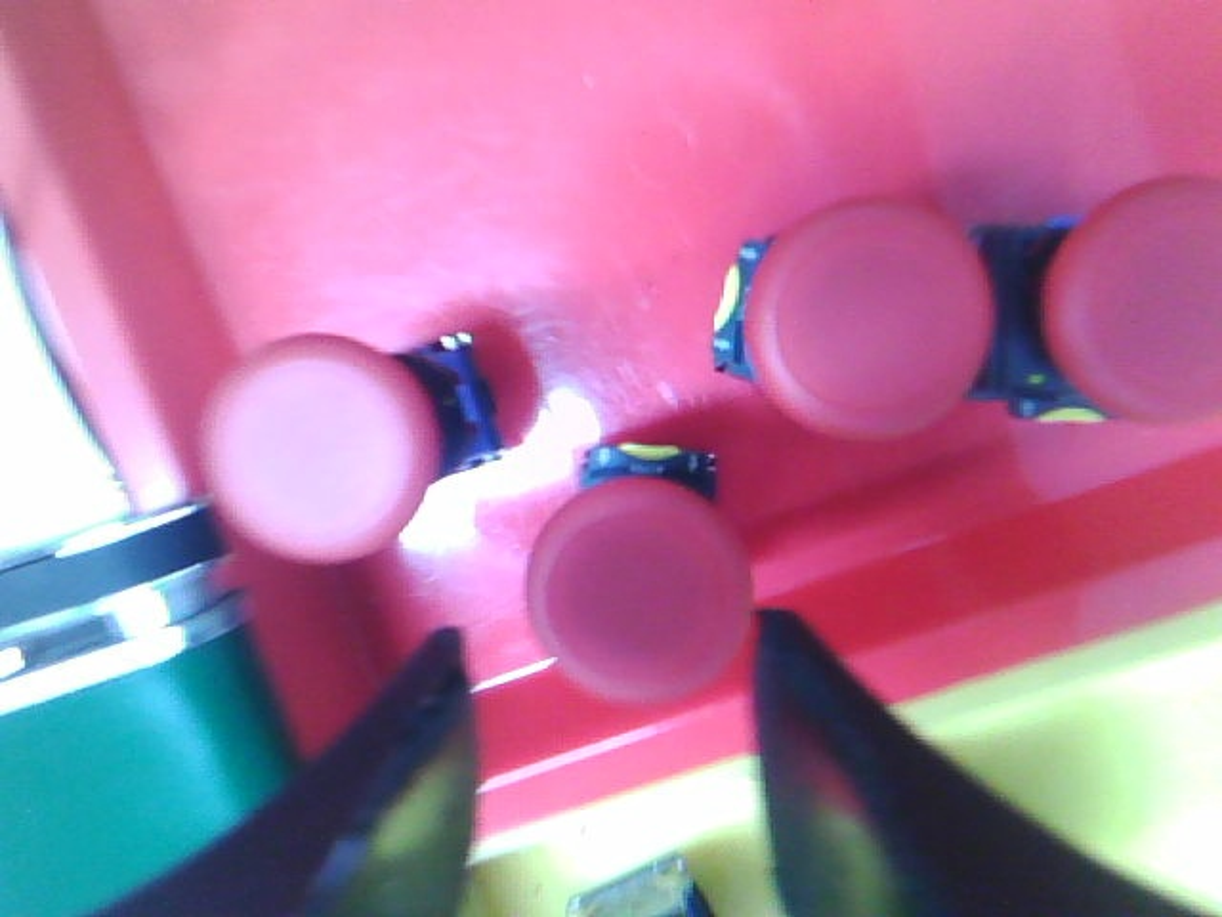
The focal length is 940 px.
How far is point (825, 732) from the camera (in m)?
0.09
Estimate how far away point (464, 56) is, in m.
0.22
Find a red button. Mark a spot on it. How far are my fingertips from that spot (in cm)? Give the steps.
Where the fingertips would meet: at (628, 694), depth: about 11.7 cm
Red button: at (319, 430), depth: about 15.4 cm
Forward = object depth - fingertip depth = 15.4 - 11.7 = 3.7 cm
Right of the fingertips: about -5.0 cm
Down from the fingertips: about -3.3 cm
Total distance = sqrt(forward^2 + right^2 + down^2) = sqrt(3.7^2 + (-5.0)^2 + (-3.3)^2) = 7.0 cm
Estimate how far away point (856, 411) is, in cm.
15.1
